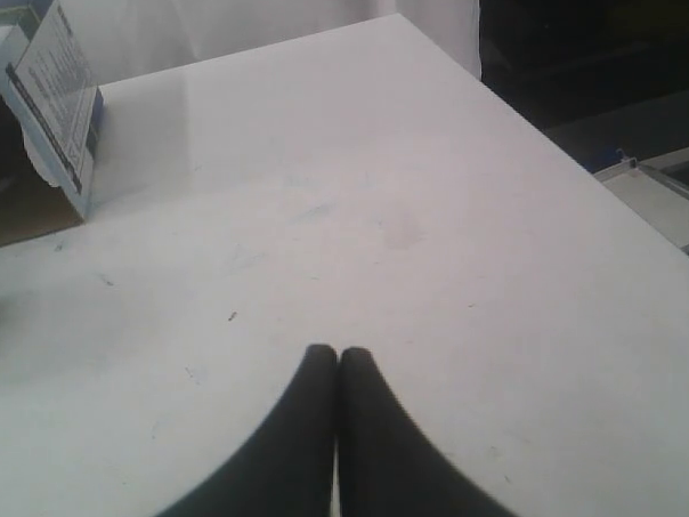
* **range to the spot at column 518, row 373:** 28.7cm.
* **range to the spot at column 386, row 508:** 6.5cm.
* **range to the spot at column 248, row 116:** 54.4cm.
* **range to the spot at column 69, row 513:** 26.7cm.
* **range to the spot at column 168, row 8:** 70.0cm.
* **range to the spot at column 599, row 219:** 36.2cm.
